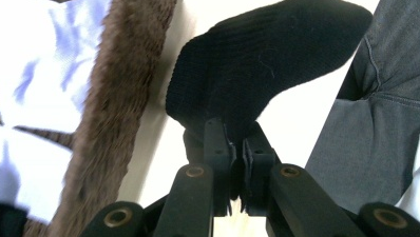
[request] Compare the depth of the point at (368, 170) and the point at (104, 72). Which is farther? Tell me briefly.
[reply] The point at (368, 170) sits farther back.
[request] Camera-to-sock near (259, 62) range, in meters? Roughly is fine. Tell me briefly.
[reply] It's roughly 0.11 m from the lens.
[request] What depth does the camera see the point at (307, 25) at, in meters? Roughly is fine. Tell me briefly.
[reply] 0.10 m, roughly.
[request] Between the point at (174, 143) and the point at (363, 200), which is nearer the lens? Tell me briefly.
[reply] The point at (174, 143) is nearer the lens.
